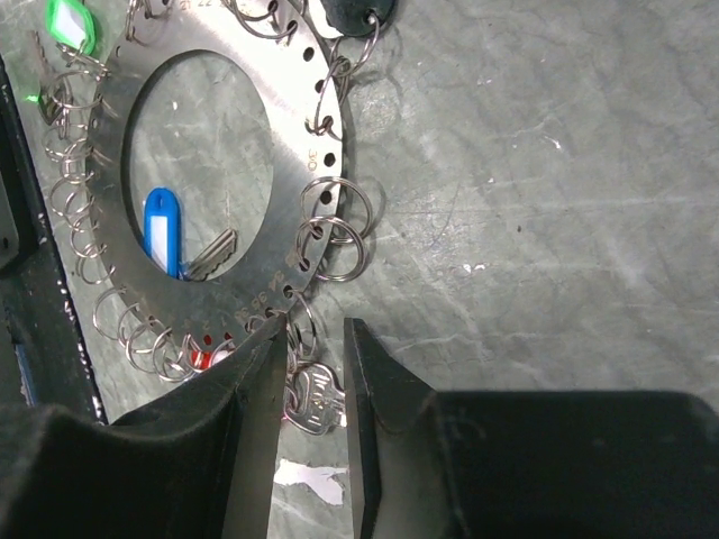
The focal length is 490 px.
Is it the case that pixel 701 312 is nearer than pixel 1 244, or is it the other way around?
pixel 701 312

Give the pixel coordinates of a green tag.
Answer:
(67, 23)

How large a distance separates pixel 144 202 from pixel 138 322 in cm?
5.5

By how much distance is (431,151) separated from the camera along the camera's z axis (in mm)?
136

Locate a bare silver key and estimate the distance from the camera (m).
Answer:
(316, 398), 0.168 m

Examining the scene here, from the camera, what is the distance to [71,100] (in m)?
0.226

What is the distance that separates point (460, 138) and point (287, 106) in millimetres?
60

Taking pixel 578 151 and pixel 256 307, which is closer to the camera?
pixel 578 151

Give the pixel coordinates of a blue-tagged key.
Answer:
(161, 230)

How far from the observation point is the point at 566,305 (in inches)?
4.84

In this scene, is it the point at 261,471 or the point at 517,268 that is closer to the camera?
the point at 261,471

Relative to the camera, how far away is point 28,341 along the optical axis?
10.66 inches

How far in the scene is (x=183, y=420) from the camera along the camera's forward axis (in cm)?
7.0

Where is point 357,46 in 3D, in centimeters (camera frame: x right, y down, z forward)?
(-0.1, -6.6, 14.4)

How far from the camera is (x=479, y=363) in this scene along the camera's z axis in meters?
0.136

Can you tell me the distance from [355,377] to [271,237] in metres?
0.082

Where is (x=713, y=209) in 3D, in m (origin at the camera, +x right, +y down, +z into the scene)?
(0.075, -0.013, 0.106)

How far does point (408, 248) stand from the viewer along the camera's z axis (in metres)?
0.143

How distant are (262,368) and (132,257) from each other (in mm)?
136

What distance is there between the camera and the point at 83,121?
0.732ft
